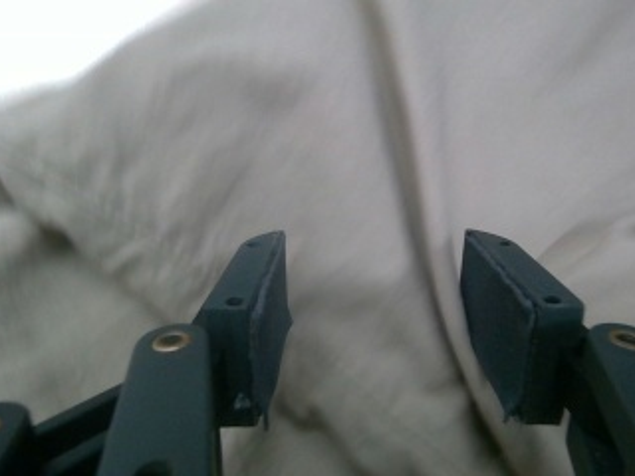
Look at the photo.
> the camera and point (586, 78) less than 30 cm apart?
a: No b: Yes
b
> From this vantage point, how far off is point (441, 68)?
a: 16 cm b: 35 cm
a
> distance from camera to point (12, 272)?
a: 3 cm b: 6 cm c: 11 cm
c
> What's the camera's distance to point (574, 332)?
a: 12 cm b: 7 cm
b
